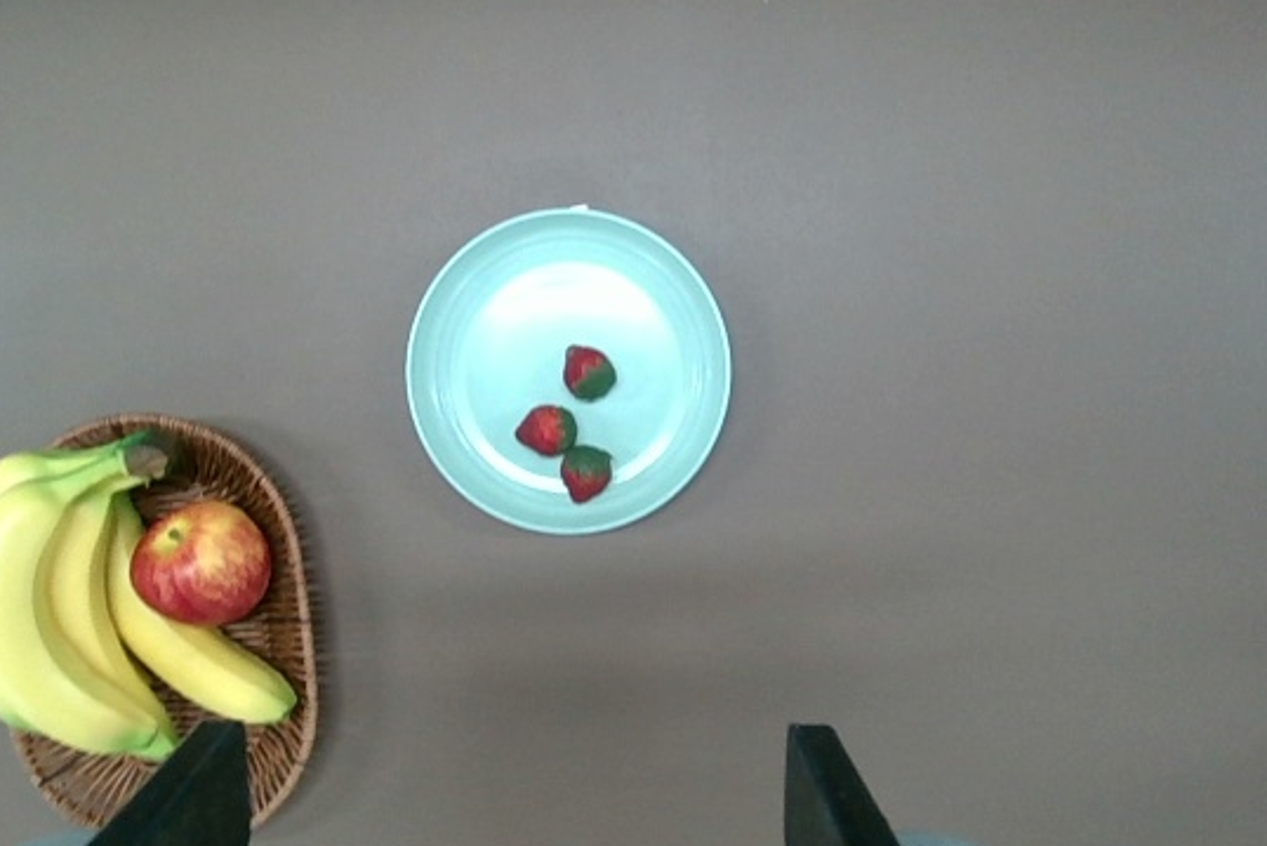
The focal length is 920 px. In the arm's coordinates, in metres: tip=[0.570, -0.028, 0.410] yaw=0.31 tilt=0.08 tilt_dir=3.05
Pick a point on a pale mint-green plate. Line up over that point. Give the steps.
Pale mint-green plate: at (552, 281)
Spot straight below the gripper: (608, 461)
Gap right in the picture ≈ -0.033 m
Gap up in the picture ≈ 0.113 m
Picture right, in the arm's axes = (cos(yaw), sin(yaw)) = (cos(0.31), sin(0.31)) = (0.952, 0.305)
Picture up, in the arm's axes = (-sin(yaw), cos(yaw)) = (-0.305, 0.952)
Move = gap right × picture right + gap up × picture up = -0.033 × (0.952, 0.305) + 0.113 × (-0.305, 0.952) = (-0.066, 0.098) m
Goal = tip + move = (0.570, -0.028) + (-0.066, 0.098) = (0.504, 0.070) m
Distance to move = √((-0.066)² + 0.098²) = 0.118 m
Lined up before the move (within 0.02 m)? 0.118 ≥ 0.02, so no
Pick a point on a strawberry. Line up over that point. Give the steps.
Strawberry: at (587, 465)
Spot straight below the gripper: (608, 461)
Gap right in the picture ≈ -0.012 m
Gap up in the picture ≈ 0.000 m
Picture right, in the arm's axes = (cos(yaw), sin(yaw)) = (cos(0.31), sin(0.31)) = (0.952, 0.305)
Picture up, in the arm's axes = (-sin(yaw), cos(yaw)) = (-0.305, 0.952)
Move = gap right × picture right + gap up × picture up = -0.012 × (0.952, 0.305) + 0.000 × (-0.305, 0.952) = (-0.011, -0.004) m
Goal = tip + move = (0.570, -0.028) + (-0.011, -0.004) = (0.559, -0.032) m
Distance to move = √((-0.011)² + (-0.004)²) = 0.012 m
Lined up before the move (within 0.02 m)? 0.012 < 0.02, so yes
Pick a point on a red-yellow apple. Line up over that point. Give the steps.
Red-yellow apple: at (201, 564)
Spot straight below the gripper: (608, 461)
Gap right in the picture ≈ -0.236 m
Gap up in the picture ≈ -0.051 m
Picture right, in the arm's axes = (cos(yaw), sin(yaw)) = (cos(0.31), sin(0.31)) = (0.952, 0.305)
Picture up, in the arm's axes = (-sin(yaw), cos(yaw)) = (-0.305, 0.952)
Move = gap right × picture right + gap up × picture up = -0.236 × (0.952, 0.305) + (-0.051) × (-0.305, 0.952) = (-0.209, -0.121) m
Goal = tip + move = (0.570, -0.028) + (-0.209, -0.121) = (0.361, -0.149) m
Distance to move = √((-0.209)² + (-0.121)²) = 0.241 m
Lined up before the move (within 0.02 m)? 0.241 ≥ 0.02, so no
